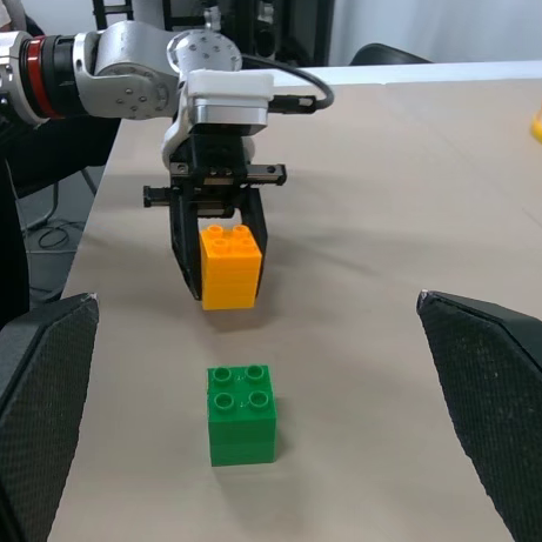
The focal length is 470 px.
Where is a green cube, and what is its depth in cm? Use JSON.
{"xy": [240, 392], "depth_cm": 20.3}
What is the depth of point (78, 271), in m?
0.34
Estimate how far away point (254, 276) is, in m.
0.27
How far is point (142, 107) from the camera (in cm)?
34.5
